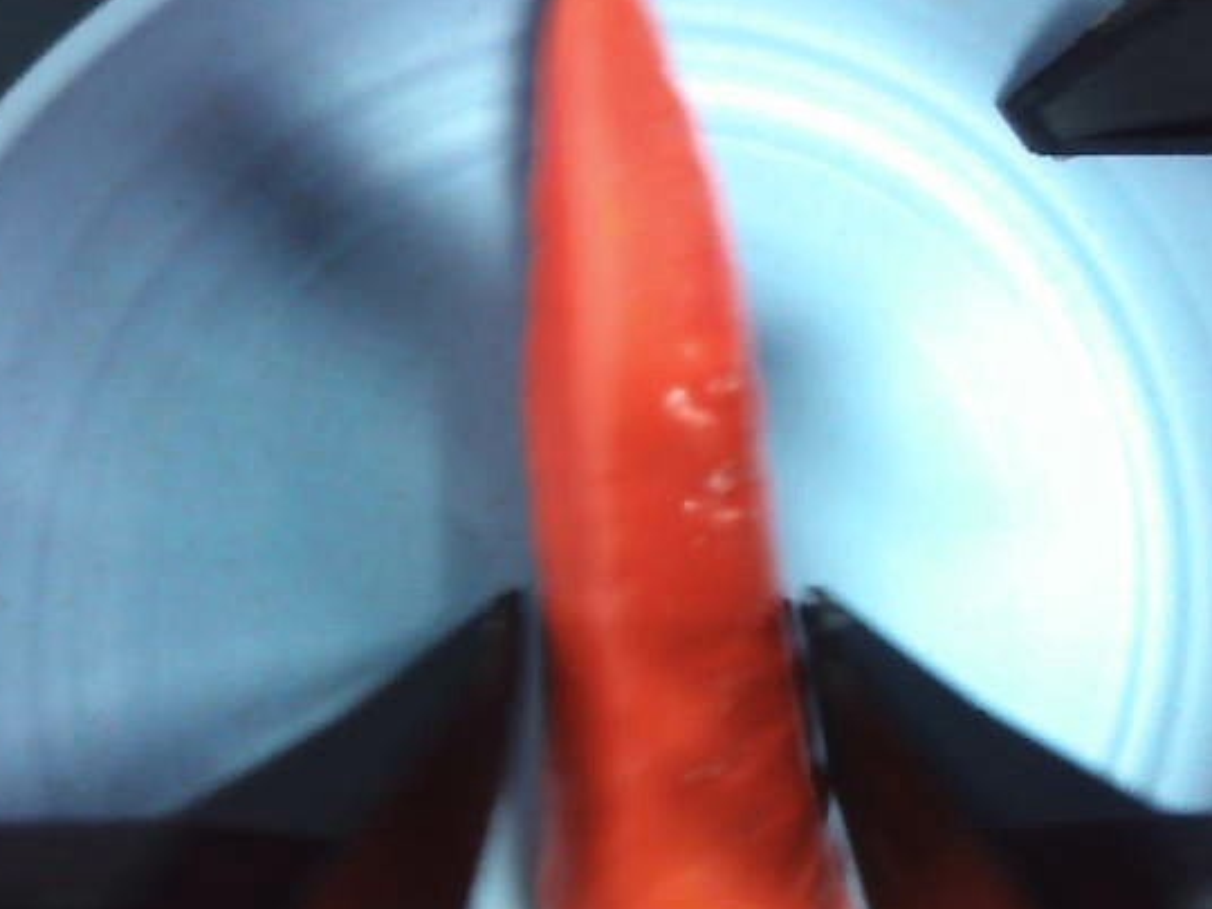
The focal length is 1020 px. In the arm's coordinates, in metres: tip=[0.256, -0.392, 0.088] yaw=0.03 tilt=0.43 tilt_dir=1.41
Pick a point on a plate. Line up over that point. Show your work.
Plate: pixel (200, 441)
Spot straight below the gripper: (665, 622)
Offset right in the image ≈ -0.061 m
Offset up in the image ≈ 0.025 m
Image right, in the arm's axes = (cos(yaw), sin(yaw)) = (cos(0.03), sin(0.03)) = (1.000, 0.030)
Image up, in the arm's axes = (-sin(yaw), cos(yaw)) = (-0.030, 1.000)
Move = offset right * image right + offset up * image up = -0.061 * (1.000, 0.030) + 0.025 * (-0.030, 1.000) = (-0.062, 0.023) m
Goal = tip + move = (0.256, -0.392) + (-0.062, 0.023) = (0.194, -0.369) m
Length of the move = sqrt((-0.062)^2 + 0.023^2) = 0.066 m
Lined up before the move (within 0.02 m)? 0.066 >= 0.02, so no
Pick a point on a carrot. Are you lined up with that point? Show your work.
Carrot: pixel (649, 463)
Spot straight below the gripper: (665, 622)
Offset right in the image ≈ -0.002 m
Offset up in the image ≈ 0.021 m
Image right, in the arm's axes = (cos(yaw), sin(yaw)) = (cos(0.03), sin(0.03)) = (1.000, 0.030)
Image up, in the arm's axes = (-sin(yaw), cos(yaw)) = (-0.030, 1.000)
Move = offset right * image right + offset up * image up = -0.002 * (1.000, 0.030) + 0.021 * (-0.030, 1.000) = (-0.003, 0.021) m
Goal = tip + move = (0.256, -0.392) + (-0.003, 0.021) = (0.253, -0.371) m
Length of the move = sqrt((-0.003)^2 + 0.021^2) = 0.021 m
Lined up (within 0.02 m)? 0.021 >= 0.02, so no
